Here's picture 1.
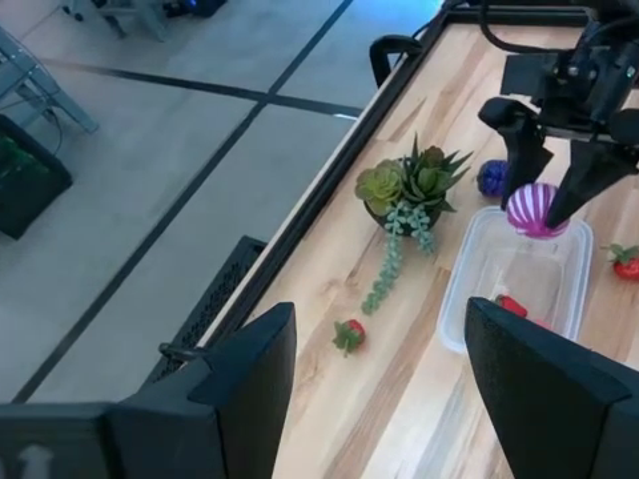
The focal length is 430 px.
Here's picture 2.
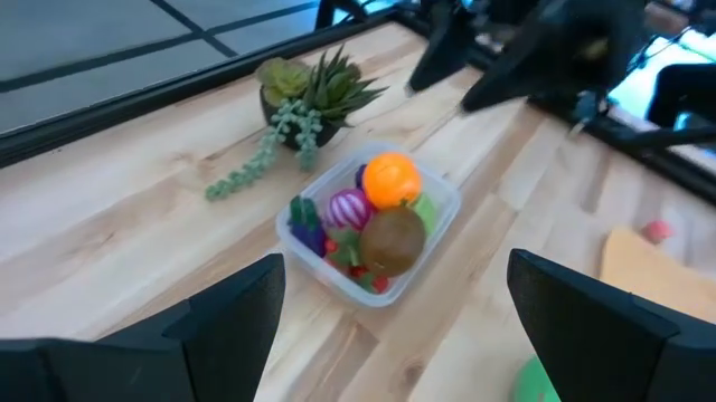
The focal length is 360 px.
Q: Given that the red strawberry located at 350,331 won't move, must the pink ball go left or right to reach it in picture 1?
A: left
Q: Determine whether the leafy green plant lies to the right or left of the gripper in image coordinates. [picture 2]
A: left
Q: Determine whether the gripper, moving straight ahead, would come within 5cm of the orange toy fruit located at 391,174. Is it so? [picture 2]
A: yes
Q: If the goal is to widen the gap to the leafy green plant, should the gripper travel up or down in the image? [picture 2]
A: down
